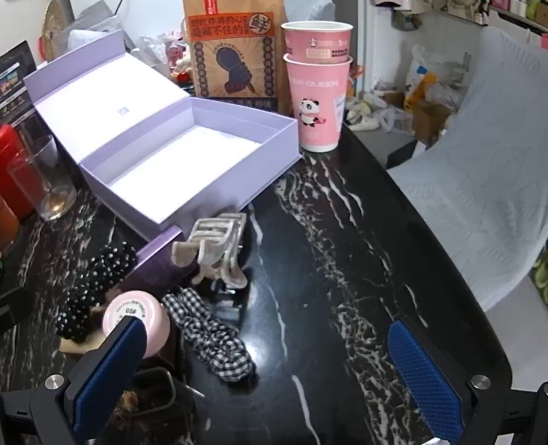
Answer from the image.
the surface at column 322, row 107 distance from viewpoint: 0.353 meters
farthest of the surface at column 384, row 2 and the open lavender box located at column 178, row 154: The surface at column 384, row 2
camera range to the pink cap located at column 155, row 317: 0.185 meters
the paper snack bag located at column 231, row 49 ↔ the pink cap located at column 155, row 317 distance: 0.400 meters
